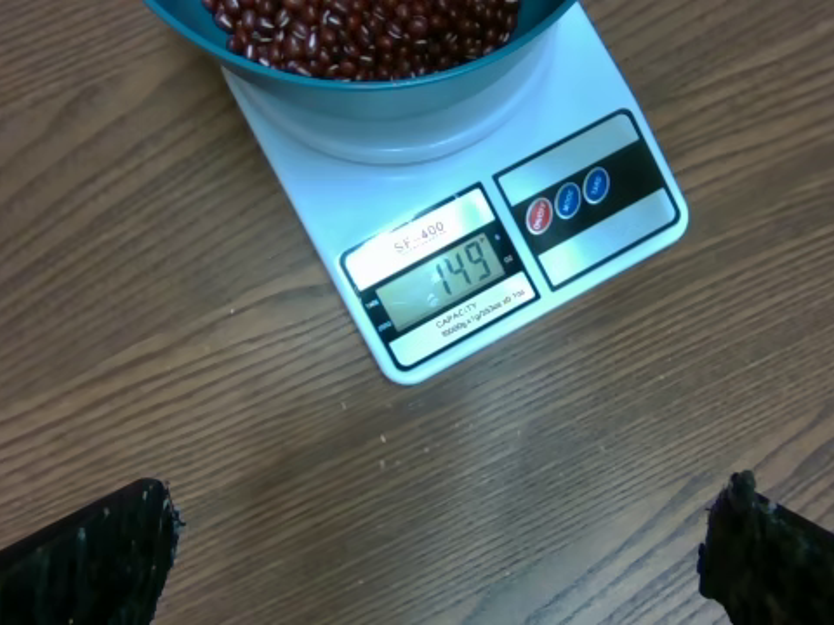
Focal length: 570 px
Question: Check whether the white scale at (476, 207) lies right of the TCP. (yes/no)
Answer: yes

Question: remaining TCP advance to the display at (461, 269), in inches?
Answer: approximately 5.9 inches

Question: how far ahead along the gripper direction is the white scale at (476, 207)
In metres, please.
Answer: approximately 0.162 metres

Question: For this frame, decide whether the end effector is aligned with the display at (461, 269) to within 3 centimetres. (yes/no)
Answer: yes

